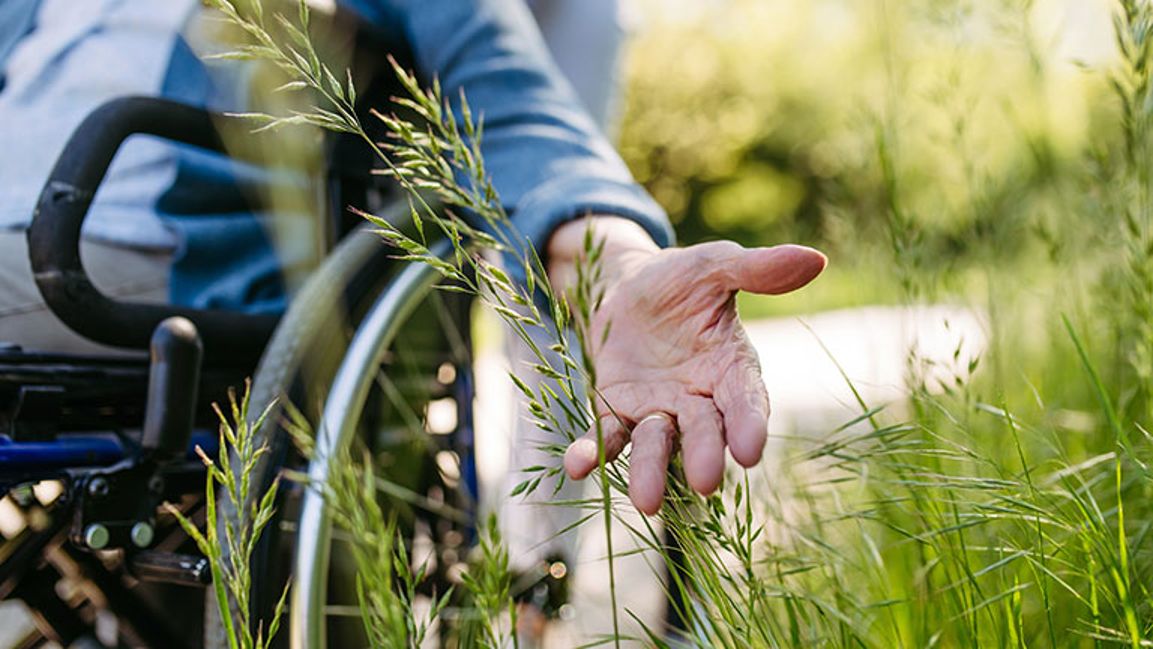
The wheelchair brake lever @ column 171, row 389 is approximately 33 millimetres in width.
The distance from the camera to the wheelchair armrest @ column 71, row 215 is 906 millimetres.
